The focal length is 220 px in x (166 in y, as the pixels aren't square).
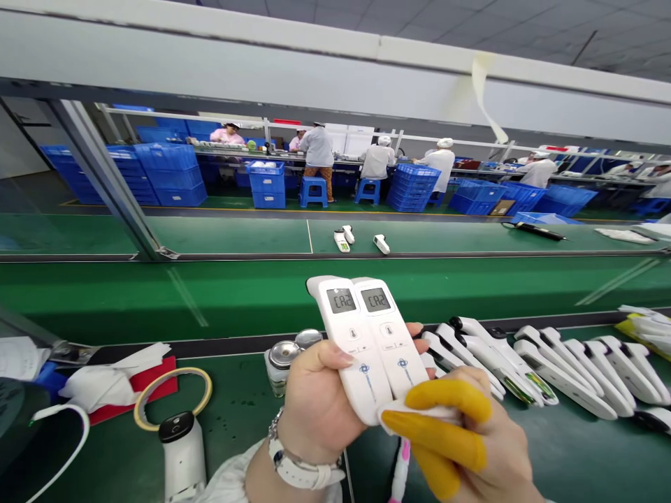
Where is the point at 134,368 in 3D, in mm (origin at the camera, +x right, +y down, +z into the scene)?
(-313, 243, 333)

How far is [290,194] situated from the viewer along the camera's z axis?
137.56 inches

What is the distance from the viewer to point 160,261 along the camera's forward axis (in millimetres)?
618

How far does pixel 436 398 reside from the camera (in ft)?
0.457

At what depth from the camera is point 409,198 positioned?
320.7 cm

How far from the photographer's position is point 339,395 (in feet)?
0.529

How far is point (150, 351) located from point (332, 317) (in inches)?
15.24

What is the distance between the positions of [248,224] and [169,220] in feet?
1.160

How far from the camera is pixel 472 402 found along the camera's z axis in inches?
5.22

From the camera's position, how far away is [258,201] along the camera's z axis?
2.801 meters

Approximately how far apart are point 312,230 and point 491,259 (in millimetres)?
643

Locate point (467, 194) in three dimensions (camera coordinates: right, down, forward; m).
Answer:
(2.089, -1.179, 3.483)

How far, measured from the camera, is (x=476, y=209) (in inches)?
140.84

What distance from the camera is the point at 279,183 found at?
283.4 cm

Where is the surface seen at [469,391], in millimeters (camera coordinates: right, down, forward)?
(84, 117, 136)
